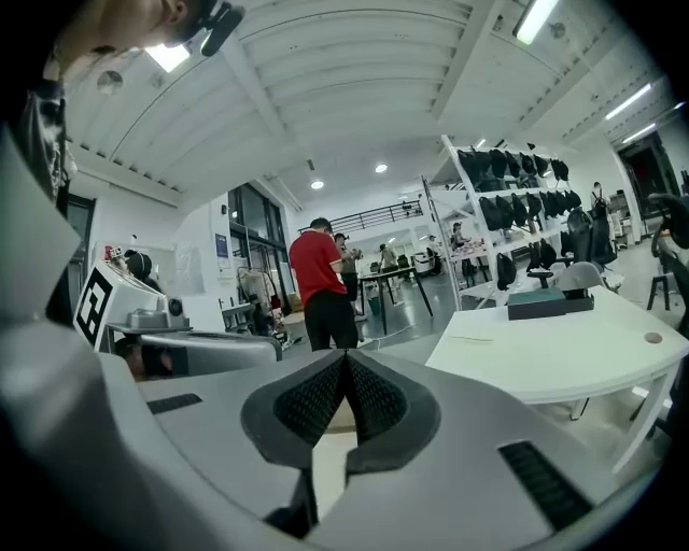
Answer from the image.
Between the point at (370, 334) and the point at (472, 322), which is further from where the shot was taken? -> The point at (370, 334) is further away.
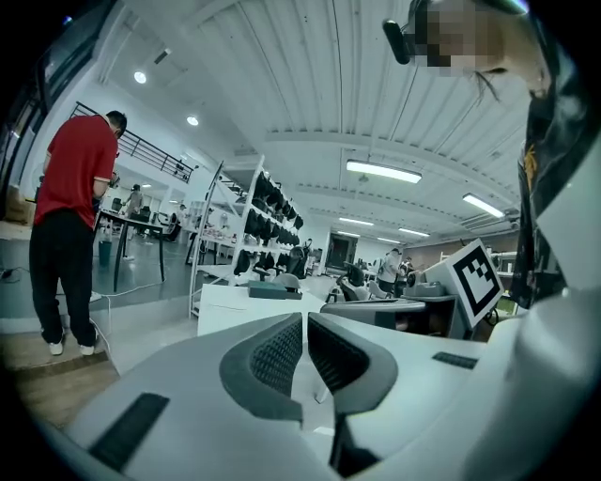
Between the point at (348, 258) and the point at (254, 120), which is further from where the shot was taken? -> The point at (348, 258) is further away.
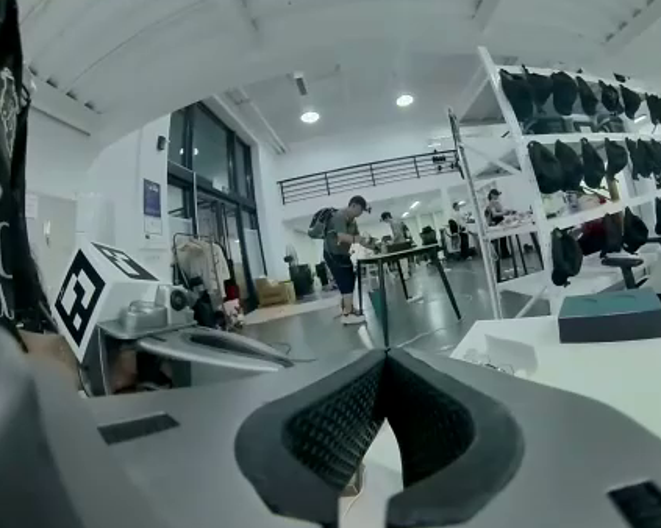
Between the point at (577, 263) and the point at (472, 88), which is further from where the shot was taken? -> The point at (472, 88) is further away.
